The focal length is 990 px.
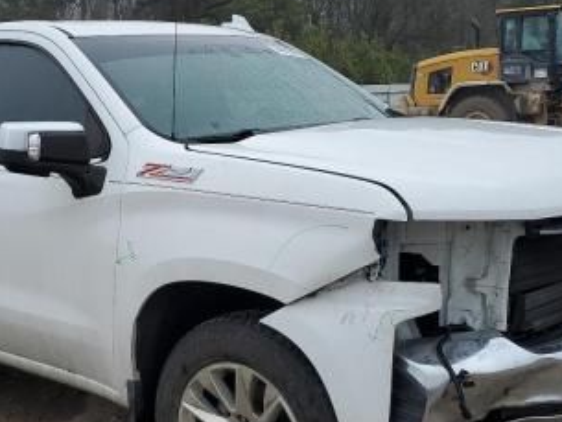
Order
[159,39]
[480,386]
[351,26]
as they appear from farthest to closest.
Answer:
[351,26]
[159,39]
[480,386]

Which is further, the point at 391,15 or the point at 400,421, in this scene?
the point at 391,15

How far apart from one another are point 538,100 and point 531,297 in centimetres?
1656

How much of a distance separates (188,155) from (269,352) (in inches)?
30.1

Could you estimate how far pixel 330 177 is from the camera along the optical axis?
306cm

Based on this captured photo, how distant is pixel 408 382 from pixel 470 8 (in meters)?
63.5

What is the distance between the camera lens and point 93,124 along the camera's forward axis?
150 inches

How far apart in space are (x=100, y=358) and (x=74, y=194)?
0.65 metres

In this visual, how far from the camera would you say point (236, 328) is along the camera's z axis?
129 inches

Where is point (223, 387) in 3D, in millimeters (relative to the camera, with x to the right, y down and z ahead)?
(-196, 610, 3385)

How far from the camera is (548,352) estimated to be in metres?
3.10

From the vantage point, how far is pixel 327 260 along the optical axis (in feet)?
9.93

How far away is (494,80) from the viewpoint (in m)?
20.1

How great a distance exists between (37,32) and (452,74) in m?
18.0

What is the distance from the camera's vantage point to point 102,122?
149 inches

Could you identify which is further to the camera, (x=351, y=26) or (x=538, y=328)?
(x=351, y=26)

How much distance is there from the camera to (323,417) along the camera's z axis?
306 centimetres

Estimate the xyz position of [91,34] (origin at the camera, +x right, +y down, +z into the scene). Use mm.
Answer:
(-819, -764, 4249)

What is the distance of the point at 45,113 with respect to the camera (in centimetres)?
410

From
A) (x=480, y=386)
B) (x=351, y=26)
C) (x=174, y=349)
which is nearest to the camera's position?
(x=480, y=386)

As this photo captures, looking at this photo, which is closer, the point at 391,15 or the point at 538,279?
the point at 538,279

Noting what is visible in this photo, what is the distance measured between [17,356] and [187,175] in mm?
1361

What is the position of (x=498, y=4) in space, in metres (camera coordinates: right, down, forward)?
(13.47, -12.86, 64.63)
